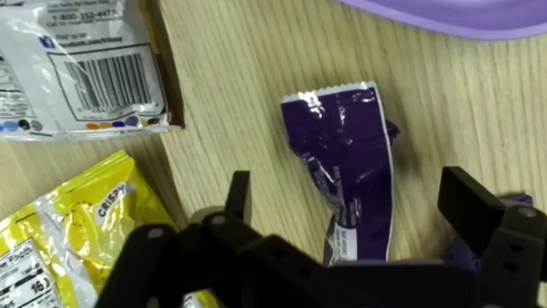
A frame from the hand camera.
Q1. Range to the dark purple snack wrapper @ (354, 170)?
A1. 5.7 inches

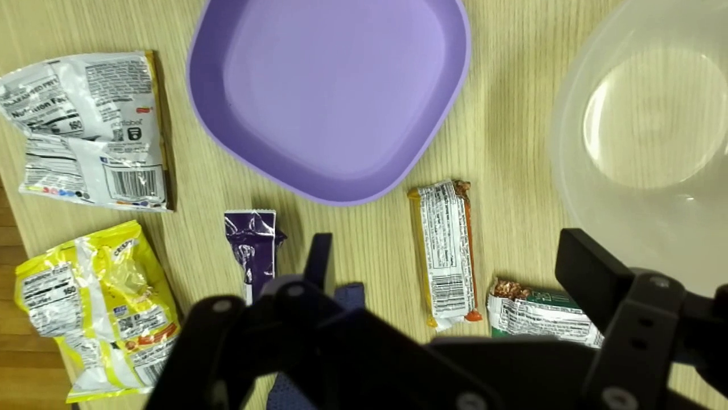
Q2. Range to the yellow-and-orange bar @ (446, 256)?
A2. 12.7 inches

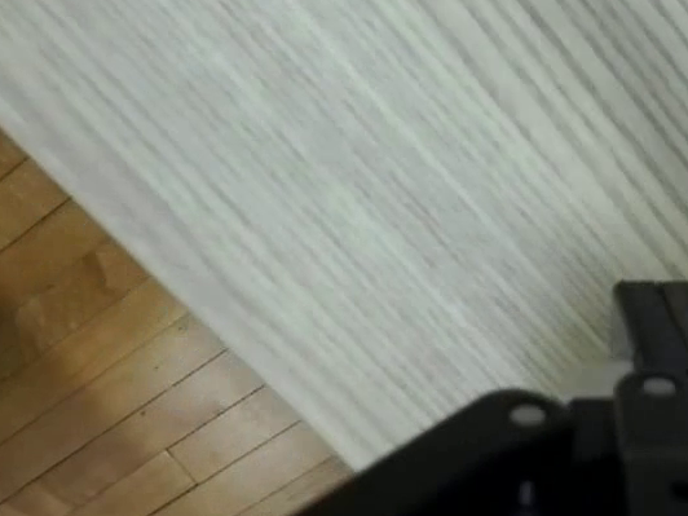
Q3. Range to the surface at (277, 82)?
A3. 8.6 inches

